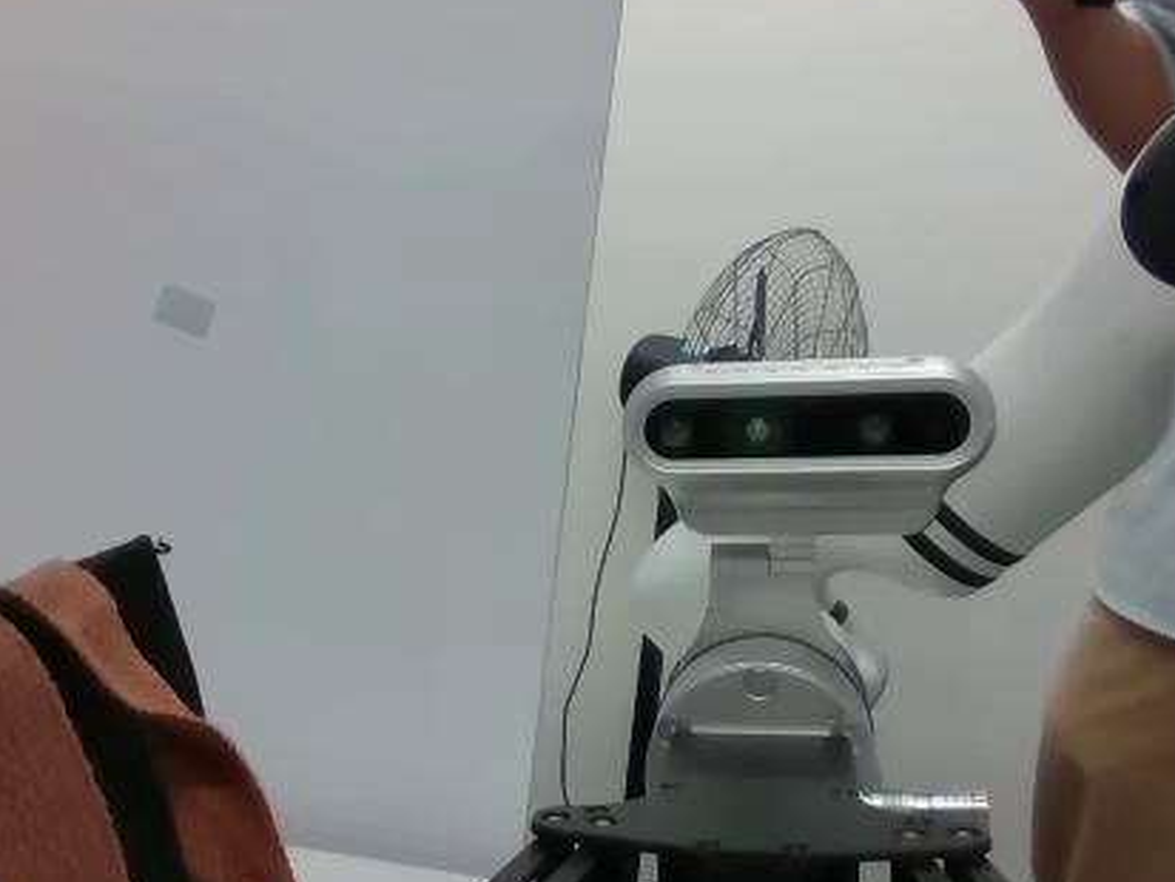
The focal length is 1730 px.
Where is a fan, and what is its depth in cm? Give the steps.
Position in the image: (772, 297)
Edge pixels: (702, 296), (856, 292)
Size in pixels = sqrt((856 - 702)^2 + (296 - 292)^2) = 154 px
Actual size: about 23.6 cm
Distance from the camera = focal length * actual size / size in pixels = 1730 * 23.6 / 154 = 265.1 cm
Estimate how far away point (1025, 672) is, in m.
2.77
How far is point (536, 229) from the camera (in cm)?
87.0
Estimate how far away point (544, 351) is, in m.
0.87
